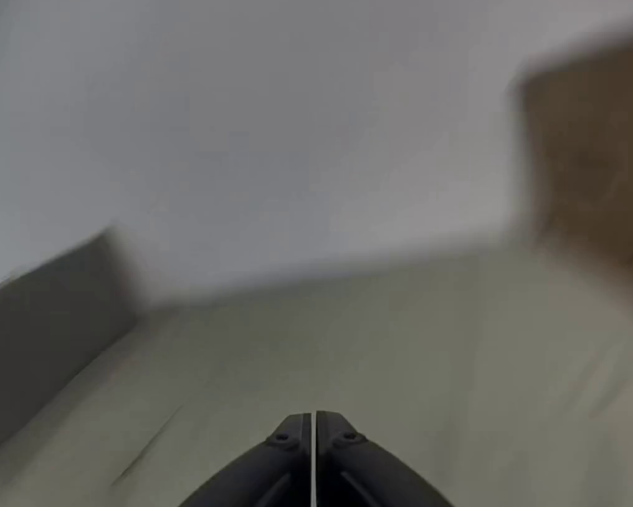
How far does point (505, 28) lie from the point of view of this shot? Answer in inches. 19.3 in.
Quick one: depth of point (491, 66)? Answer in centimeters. 52.1 cm.
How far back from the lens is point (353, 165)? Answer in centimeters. 62.3 cm.
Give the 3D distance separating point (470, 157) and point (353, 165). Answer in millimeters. 213 mm.
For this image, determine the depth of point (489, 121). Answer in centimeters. 55.8 cm.
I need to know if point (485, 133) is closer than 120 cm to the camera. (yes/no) Yes.
